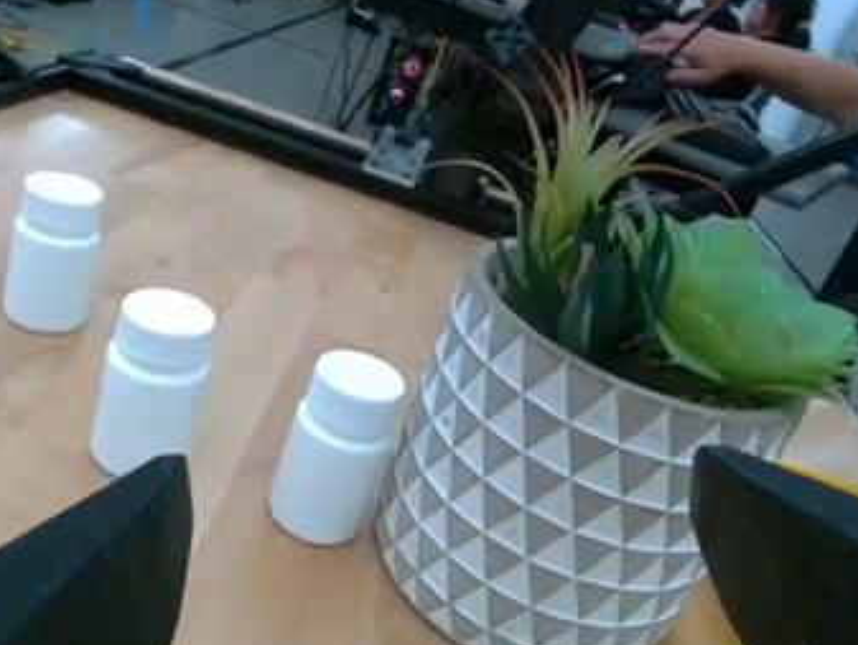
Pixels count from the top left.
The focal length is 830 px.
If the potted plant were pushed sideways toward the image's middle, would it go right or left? left
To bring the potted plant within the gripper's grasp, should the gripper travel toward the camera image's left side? no
